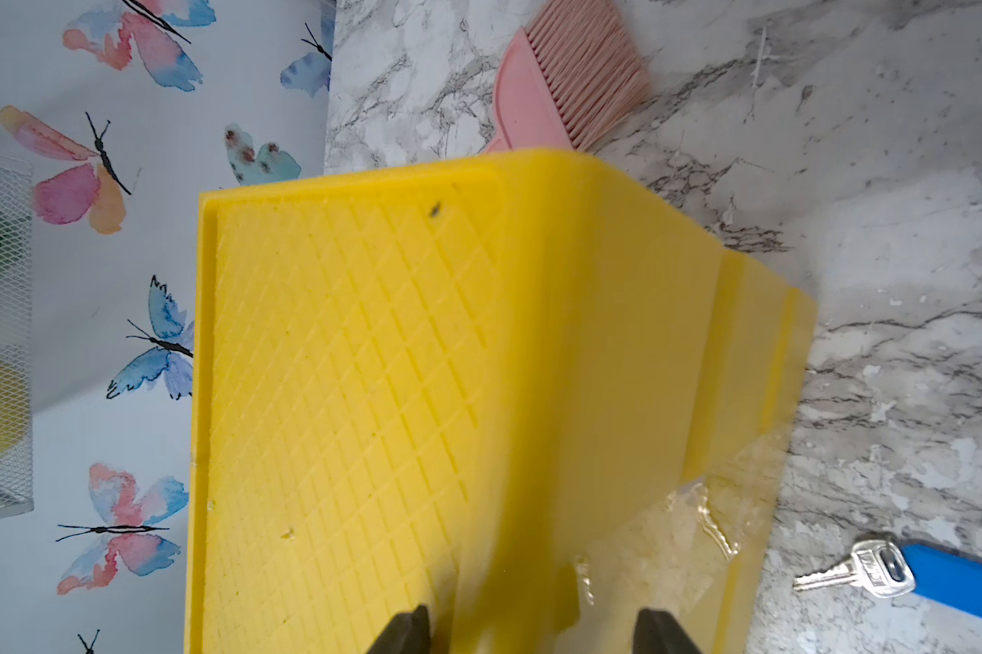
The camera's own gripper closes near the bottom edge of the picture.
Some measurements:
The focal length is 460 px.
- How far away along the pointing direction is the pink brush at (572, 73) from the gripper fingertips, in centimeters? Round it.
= 32
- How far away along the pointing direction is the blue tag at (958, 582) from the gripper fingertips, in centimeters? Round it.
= 8
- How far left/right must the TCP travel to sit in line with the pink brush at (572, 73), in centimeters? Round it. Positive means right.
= 3
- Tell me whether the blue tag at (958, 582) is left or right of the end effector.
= right
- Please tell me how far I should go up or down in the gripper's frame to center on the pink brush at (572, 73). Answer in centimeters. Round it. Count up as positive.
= 13
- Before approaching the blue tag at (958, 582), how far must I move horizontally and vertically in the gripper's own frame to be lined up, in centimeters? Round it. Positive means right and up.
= [19, -8]
